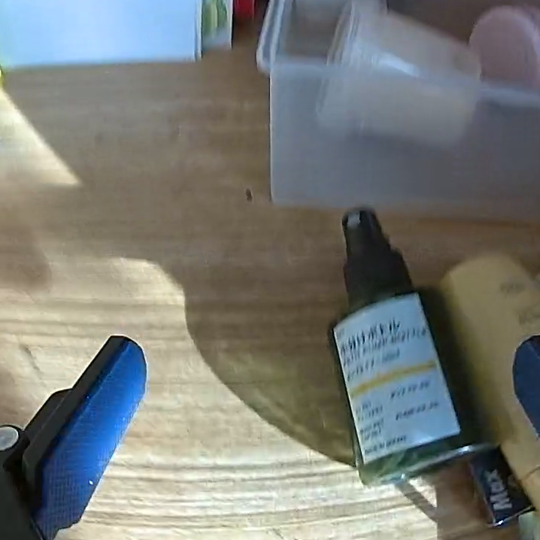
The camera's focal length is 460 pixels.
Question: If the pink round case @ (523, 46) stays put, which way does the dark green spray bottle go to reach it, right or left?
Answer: right

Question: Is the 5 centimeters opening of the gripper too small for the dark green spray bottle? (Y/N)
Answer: N

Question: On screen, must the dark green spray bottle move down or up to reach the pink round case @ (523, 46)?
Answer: up

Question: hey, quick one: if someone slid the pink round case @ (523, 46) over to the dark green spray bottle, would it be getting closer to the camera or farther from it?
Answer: closer

